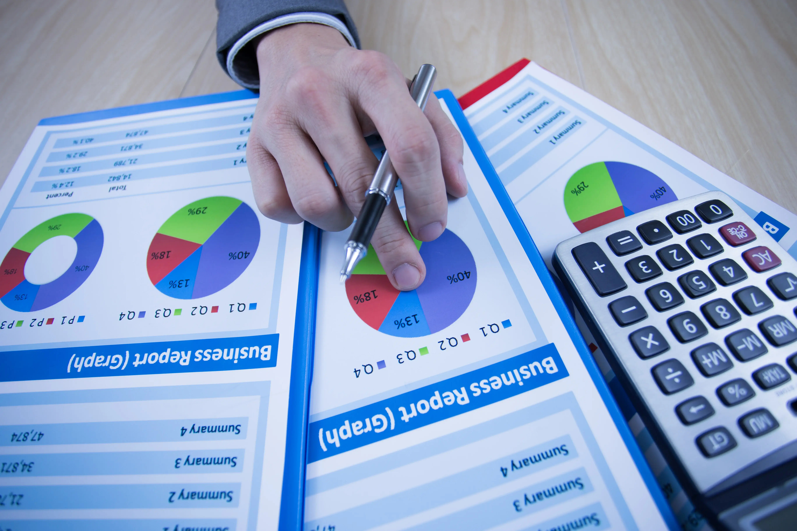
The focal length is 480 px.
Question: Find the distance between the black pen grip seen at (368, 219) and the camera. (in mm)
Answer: 248 mm

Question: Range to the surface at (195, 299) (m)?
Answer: 0.291 m

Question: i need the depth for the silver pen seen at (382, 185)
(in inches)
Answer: 10.2 in

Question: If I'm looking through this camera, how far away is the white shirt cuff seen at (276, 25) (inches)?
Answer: 13.4 in

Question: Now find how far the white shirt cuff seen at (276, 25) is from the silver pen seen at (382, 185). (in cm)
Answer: 16.9 cm

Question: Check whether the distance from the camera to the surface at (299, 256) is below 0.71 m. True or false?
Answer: true

